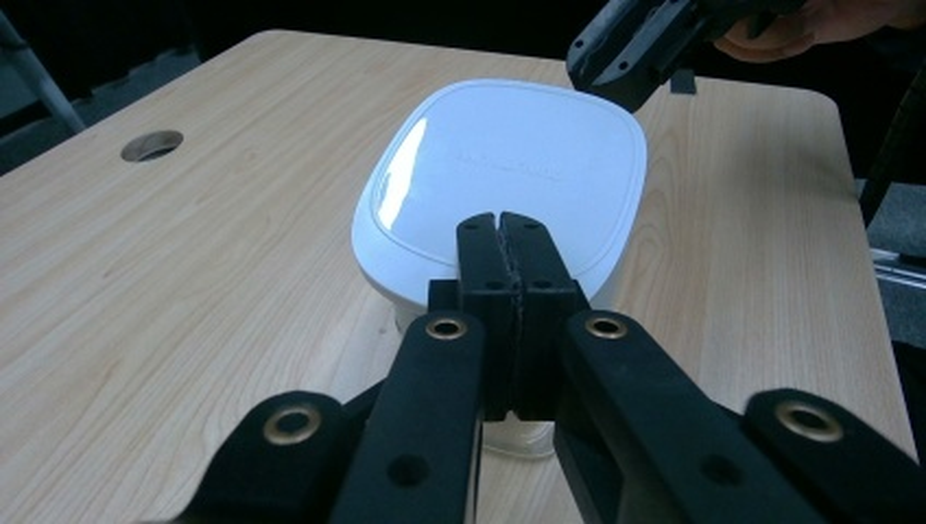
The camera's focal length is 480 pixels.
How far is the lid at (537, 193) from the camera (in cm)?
14.2
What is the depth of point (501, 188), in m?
0.143
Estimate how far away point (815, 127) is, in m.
0.362
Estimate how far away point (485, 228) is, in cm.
11.8
